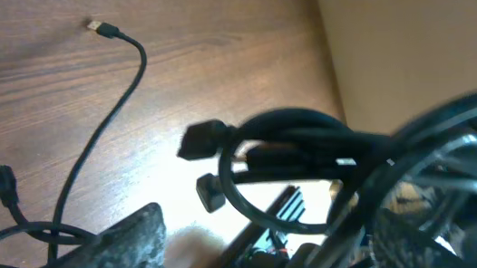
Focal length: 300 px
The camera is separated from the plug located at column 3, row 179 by 10.3 inches.
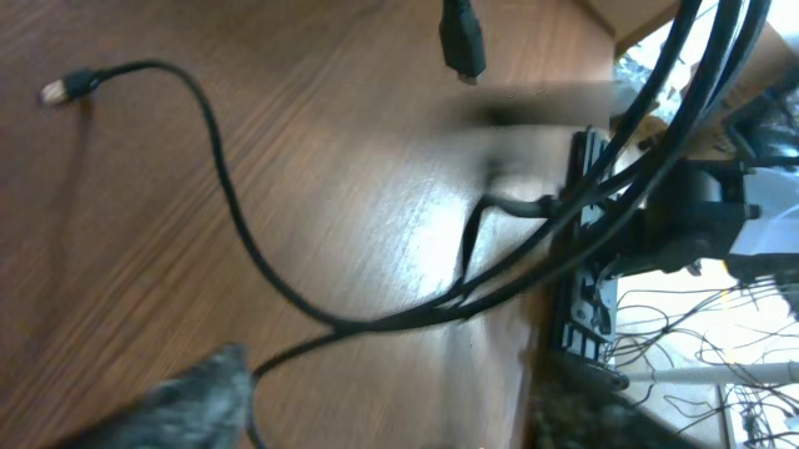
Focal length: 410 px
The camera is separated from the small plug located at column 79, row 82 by 10.9 inches.
